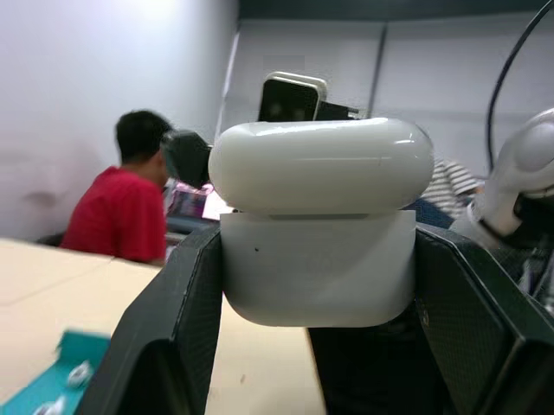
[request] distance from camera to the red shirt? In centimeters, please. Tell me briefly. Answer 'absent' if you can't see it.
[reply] Estimated at 96.1 centimeters.
